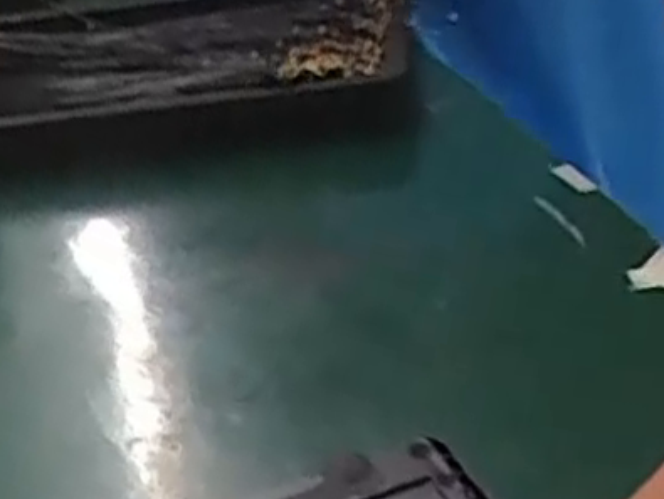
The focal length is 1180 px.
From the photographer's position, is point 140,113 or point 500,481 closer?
point 500,481

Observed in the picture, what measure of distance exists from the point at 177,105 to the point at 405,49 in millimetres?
92

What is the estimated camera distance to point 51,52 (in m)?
0.530

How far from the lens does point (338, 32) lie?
47.9 cm

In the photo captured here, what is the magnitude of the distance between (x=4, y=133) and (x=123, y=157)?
0.049 metres

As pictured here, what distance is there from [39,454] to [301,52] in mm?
226

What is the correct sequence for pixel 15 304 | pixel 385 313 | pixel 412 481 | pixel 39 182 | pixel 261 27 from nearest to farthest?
pixel 412 481
pixel 385 313
pixel 15 304
pixel 39 182
pixel 261 27

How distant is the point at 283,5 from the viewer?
0.538 metres

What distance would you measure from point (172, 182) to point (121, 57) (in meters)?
0.103

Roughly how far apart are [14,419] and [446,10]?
0.589 meters

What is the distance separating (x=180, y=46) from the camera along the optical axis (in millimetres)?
504

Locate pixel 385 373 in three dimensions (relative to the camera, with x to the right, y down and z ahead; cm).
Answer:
(1.4, 3.2, 30.5)

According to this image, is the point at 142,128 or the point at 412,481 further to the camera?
the point at 142,128

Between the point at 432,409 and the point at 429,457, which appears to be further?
the point at 432,409

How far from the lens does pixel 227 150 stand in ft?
1.394

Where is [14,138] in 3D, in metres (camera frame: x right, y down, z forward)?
(-0.117, -0.041, 0.439)

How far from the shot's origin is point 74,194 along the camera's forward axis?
42.1 centimetres

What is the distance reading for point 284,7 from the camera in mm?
537

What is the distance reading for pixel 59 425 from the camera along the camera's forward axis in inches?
11.93

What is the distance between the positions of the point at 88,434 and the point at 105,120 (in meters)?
0.173

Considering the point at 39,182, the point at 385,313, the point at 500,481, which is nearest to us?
the point at 500,481

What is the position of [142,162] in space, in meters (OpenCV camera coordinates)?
(-0.068, -0.031, 0.425)

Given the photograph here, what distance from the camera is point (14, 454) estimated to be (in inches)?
11.58
